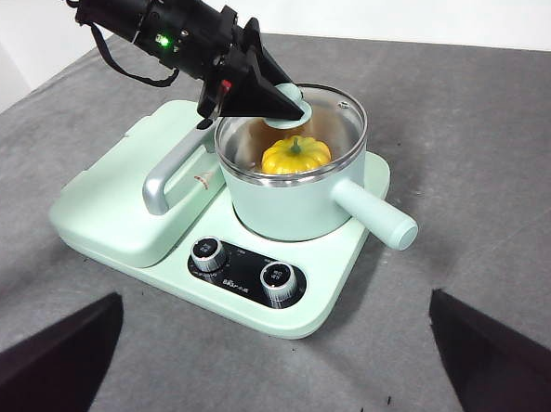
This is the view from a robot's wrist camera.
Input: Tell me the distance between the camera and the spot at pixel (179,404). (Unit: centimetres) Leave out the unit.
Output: 40.1
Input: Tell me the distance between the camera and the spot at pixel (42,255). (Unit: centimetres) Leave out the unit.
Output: 56.5
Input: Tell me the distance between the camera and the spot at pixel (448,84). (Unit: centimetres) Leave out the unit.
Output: 66.5
